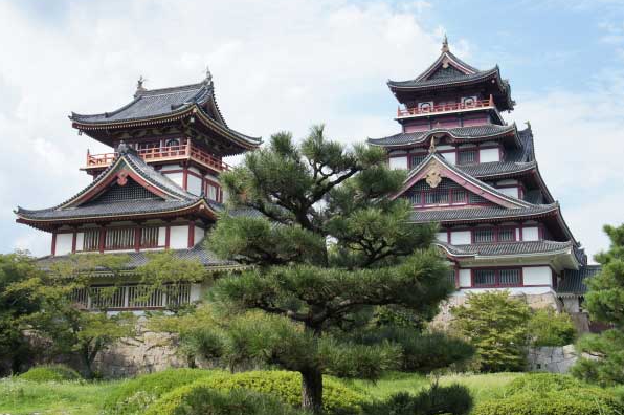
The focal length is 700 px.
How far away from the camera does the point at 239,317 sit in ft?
34.3

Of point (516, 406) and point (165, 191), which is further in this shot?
point (165, 191)

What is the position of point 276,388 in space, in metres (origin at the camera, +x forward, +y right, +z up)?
(13.51, -0.68, -3.49)

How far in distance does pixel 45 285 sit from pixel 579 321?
25.1 m

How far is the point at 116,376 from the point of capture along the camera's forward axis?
2985 centimetres

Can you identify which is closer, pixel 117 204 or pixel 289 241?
pixel 289 241

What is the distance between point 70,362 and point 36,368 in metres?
5.15

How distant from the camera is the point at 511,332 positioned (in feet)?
87.8

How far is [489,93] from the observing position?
145 feet

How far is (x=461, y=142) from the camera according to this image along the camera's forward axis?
41615 mm

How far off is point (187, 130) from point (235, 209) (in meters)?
27.6

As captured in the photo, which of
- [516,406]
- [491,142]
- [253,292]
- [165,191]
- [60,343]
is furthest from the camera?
[491,142]

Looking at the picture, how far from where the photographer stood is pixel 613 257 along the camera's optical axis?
1663 cm

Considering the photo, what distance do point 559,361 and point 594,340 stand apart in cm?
1274

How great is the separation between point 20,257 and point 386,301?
23571 mm

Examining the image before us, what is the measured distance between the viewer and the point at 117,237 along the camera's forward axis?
34.3 m

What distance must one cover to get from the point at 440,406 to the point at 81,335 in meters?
20.7

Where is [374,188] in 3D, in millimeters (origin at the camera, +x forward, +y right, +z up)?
(10749, 957, 298)

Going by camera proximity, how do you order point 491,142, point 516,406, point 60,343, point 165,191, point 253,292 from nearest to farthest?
point 253,292 → point 516,406 → point 60,343 → point 165,191 → point 491,142

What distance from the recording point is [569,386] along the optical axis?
16129mm

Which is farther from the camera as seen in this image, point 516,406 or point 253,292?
point 516,406

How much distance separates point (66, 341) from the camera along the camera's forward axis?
28089 mm

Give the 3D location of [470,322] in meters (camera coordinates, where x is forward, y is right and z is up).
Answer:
(26.91, 6.10, -4.41)
